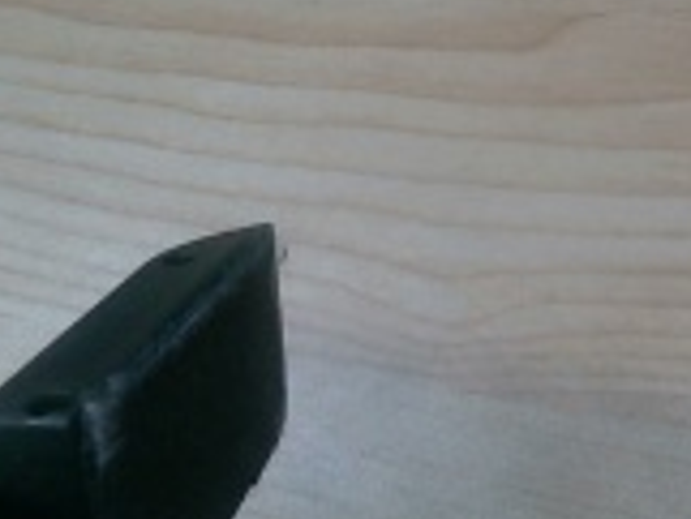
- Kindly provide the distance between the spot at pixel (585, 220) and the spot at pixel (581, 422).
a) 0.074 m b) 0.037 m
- b
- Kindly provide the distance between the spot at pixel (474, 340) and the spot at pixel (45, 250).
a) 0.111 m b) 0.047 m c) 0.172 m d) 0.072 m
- d
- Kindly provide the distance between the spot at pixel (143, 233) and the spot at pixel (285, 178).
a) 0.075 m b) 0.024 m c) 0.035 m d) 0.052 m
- b
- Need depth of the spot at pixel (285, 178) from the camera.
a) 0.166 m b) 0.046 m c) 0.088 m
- a
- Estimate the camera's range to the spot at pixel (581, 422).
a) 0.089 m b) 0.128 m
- b
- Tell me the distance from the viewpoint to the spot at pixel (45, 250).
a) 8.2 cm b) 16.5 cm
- b
